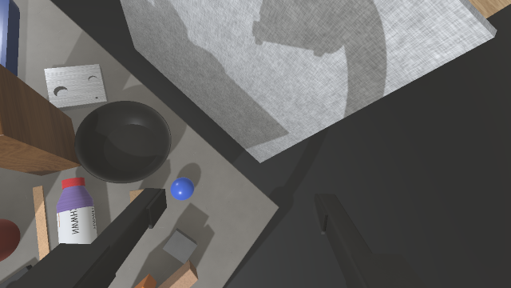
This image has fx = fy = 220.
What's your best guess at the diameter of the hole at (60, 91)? 2 cm
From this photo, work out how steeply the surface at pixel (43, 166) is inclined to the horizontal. 90°
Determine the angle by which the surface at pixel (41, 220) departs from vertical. 89°
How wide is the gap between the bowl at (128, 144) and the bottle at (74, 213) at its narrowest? 2 cm
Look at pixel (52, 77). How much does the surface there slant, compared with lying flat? 0°
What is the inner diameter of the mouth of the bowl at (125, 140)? 14 cm
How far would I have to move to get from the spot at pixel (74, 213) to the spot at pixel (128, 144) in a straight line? 14 cm
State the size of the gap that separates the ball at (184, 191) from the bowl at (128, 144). 4 cm
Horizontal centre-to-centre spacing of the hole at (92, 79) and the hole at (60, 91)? 6 cm
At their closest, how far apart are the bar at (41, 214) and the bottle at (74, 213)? 3 cm
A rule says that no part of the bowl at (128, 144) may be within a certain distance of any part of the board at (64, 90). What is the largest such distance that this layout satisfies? 3 cm
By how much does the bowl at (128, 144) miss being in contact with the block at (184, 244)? 10 cm
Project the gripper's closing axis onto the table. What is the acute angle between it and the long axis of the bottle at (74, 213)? 74°
